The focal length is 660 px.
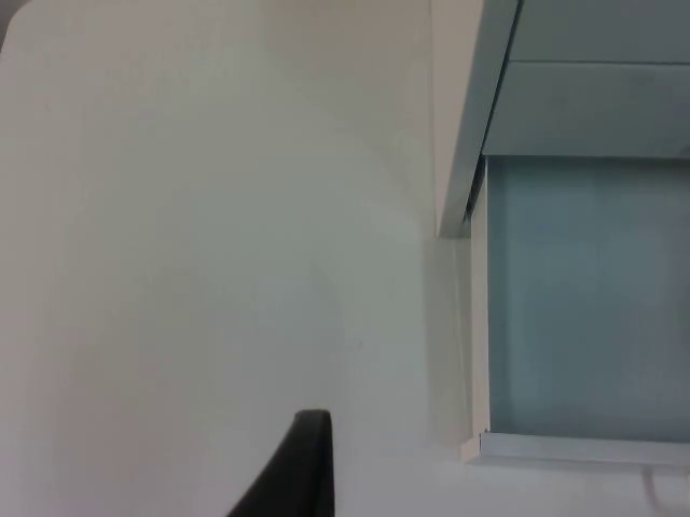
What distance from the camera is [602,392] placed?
430mm

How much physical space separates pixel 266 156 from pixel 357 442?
9.46 inches

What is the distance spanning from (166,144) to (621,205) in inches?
13.84

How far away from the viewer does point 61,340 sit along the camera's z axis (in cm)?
45.9

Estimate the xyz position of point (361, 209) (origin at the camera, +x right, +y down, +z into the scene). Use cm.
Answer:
(1.0, -4.7, 50.4)

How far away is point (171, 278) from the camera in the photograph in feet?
1.574

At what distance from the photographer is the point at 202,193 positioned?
20.29 inches

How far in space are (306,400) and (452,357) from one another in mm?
101

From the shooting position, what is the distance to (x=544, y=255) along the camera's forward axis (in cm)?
47.5

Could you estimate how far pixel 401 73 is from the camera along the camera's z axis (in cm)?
57.0

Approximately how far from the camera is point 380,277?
47.6 centimetres

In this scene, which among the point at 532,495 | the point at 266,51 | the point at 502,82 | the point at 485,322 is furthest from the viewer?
the point at 266,51

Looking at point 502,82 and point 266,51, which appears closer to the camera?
point 502,82

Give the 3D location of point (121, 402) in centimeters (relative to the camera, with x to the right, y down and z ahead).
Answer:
(-14.9, 8.7, 43.6)

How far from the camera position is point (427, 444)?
41.7 cm

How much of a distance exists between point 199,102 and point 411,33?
196 mm

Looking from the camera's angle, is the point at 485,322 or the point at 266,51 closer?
the point at 485,322

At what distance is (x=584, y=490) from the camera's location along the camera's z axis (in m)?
0.401

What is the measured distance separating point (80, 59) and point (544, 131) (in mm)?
421

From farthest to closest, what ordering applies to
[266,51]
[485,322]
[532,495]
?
[266,51] → [485,322] → [532,495]

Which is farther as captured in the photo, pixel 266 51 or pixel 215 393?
pixel 266 51

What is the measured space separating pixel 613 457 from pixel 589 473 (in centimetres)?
5.8

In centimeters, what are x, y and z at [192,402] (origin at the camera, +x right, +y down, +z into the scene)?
(-10.3, 8.7, 43.5)
